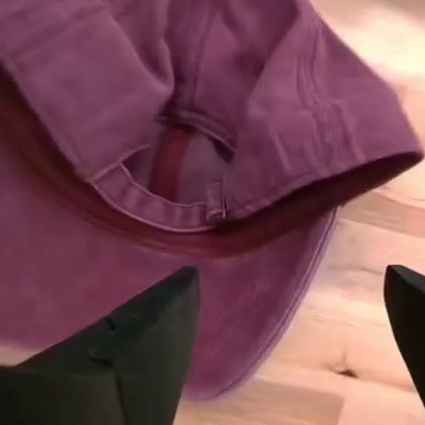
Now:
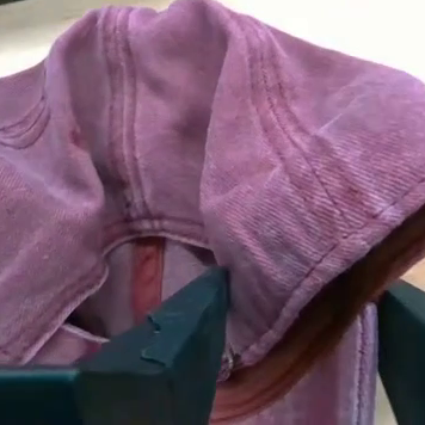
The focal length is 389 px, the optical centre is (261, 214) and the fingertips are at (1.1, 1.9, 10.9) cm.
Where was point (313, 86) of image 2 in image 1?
[330, 67]
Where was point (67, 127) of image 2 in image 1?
[162, 24]
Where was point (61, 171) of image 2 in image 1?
[144, 53]
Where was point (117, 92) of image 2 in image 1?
[197, 9]
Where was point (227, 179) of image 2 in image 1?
[273, 104]
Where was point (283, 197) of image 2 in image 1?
[309, 128]
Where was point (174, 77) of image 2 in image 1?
[247, 21]
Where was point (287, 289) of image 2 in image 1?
[290, 176]
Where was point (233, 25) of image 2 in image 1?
[303, 7]
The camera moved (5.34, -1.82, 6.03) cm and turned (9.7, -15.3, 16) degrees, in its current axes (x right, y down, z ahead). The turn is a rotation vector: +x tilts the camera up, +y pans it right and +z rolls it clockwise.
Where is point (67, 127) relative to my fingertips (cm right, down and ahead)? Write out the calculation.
In image 1: (162, 24)
Lens distortion: small
With the camera's turn undone = (162, 24) rotated by (-9.7, 15.3, -16) degrees = (235, 123)
Disparity in x = 235 - 67 = 168 px
Pixels from centre = 235 - 261 = -26 px
Depth = (focal length * move right - pixels from centre * move ahead) / disparity = (389 * 5.34 - (-26) * 6.03) / 168 = (2077.26 - (-156.78)) / 168 = 2234.04 / 168 = 13.3 cm
Right of the camera = (x - centre x) * depth / focal length = (67 - 261) * 13.3 / 389 = -6.6 cm
Down from the camera = (y - centre y) * depth / focal length = (127 - 214) * 13.3 / 389 = -3.0 cm
From the fingertips = (right, down, depth) - fingertips = (-6.6, -3.0, 13.3) - (1.1, 1.9, 10.9) = (-7.7, -4.9, 2.4) cm
Would the fingertips close on that exact spot? no
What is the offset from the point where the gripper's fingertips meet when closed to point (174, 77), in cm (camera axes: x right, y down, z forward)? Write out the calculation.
In image 1: (247, 21)
Lens distortion: small
With the camera's turn undone = (247, 21) rotated by (-9.7, 15.3, -16) degrees = (307, 92)
Disparity in x = 307 - 174 = 133 px
Pixels from centre = 307 - 261 = 46 px
Depth = (focal length * move right - pixels from centre * move ahead) / disparity = (389 * 5.34 - 46 * 6.03) / 133 = (2077.26 - 277.38) / 133 = 1799.88 / 133 = 13.5 cm
Right of the camera = (x - centre x) * depth / focal length = (174 - 261) * 13.5 / 389 = -3.0 cm
Down from the camera = (y - centre y) * depth / focal length = (77 - 214) * 13.5 / 389 = -4.8 cm
From the fingertips = (right, down, depth) - fingertips = (-3.0, -4.8, 13.5) - (1.1, 1.9, 10.9) = (-4.1, -6.7, 2.6) cm
Would the fingertips close on that exact spot? no
